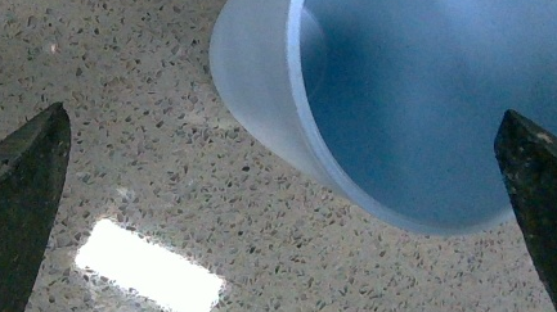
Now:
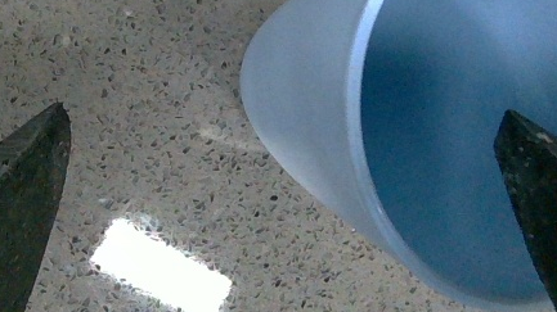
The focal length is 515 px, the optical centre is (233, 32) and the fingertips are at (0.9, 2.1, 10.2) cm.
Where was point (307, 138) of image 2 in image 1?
[268, 107]
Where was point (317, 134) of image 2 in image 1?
[274, 101]
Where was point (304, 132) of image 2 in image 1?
[264, 101]
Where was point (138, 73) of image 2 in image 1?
[111, 52]
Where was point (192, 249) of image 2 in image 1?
[168, 219]
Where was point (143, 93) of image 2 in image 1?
[116, 70]
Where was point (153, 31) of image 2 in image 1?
[125, 11]
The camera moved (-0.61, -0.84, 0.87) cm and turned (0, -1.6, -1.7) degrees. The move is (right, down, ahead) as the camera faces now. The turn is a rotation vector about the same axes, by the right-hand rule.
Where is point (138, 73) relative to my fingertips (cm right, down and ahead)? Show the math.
Same point in image 1: (111, 52)
Lens distortion: small
Corrected for the turn = (111, 52) rotated by (0, 1.6, 1.7) degrees = (126, 48)
Shift in y = 48 - 73 = -25 px
Pixels from centre = 48 - 32 = 16 px
Depth = (focal length * move down - pixels from centre * move ahead) / shift = (515 * (-0.84) - 16 * 0.87) / (-25) = (-432.6 - 13.92) / (-25) = -446.52 / (-25) = 17.9 cm
Right of the camera = (x - centre x) * depth / focal length = (138 - 233) * 17.9 / 515 = -3.3 cm
Down from the camera = (y - centre y) * depth / focal length = (73 - 32) * 17.9 / 515 = 1.4 cm
From the fingertips = (right, down, depth) - fingertips = (-3.3, 1.4, 17.9) - (0.9, 2.1, 10.2) = (-4.2, -0.7, 7.7) cm
Between the fingers? no
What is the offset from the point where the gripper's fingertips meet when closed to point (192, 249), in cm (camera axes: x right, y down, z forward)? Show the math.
Same point in image 1: (168, 219)
Lens distortion: small
Corrected for the turn = (168, 219) rotated by (0, 1.6, 1.7) degrees = (177, 217)
Shift in y = 217 - 249 = -32 px
Pixels from centre = 217 - 32 = 185 px
Depth = (focal length * move down - pixels from centre * move ahead) / shift = (515 * (-0.84) - 185 * 0.87) / (-32) = (-432.6 - 160.95) / (-32) = -593.55 / (-32) = 18.5 cm
Right of the camera = (x - centre x) * depth / focal length = (192 - 233) * 18.5 / 515 = -1.5 cm
Down from the camera = (y - centre y) * depth / focal length = (249 - 32) * 18.5 / 515 = 7.8 cm
From the fingertips = (right, down, depth) - fingertips = (-1.5, 7.8, 18.5) - (0.9, 2.1, 10.2) = (-2.4, 5.7, 8.3) cm
Between the fingers? no
